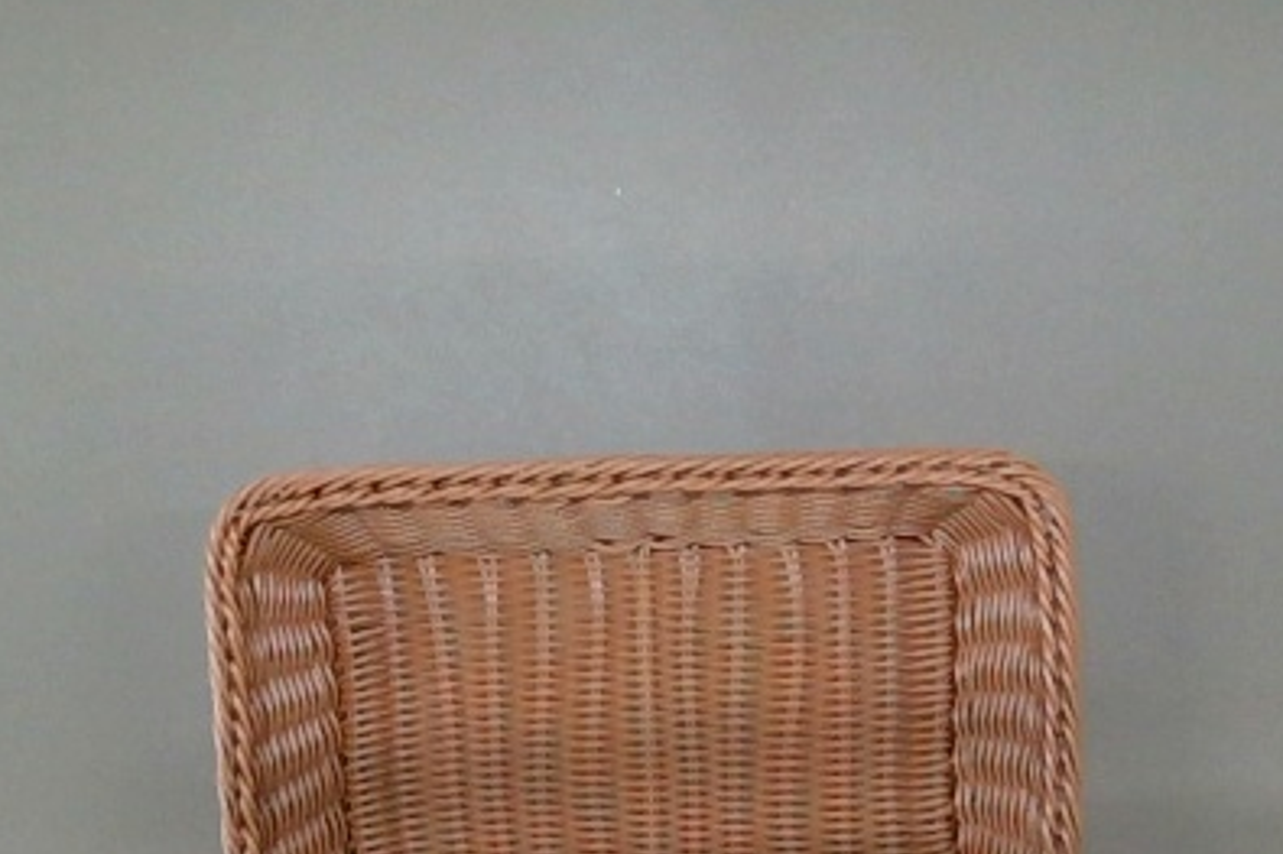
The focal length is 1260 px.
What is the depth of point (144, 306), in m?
0.545
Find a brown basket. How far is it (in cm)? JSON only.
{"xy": [618, 754], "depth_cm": 55.9}
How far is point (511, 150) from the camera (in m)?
0.539
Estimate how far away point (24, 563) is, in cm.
55.7
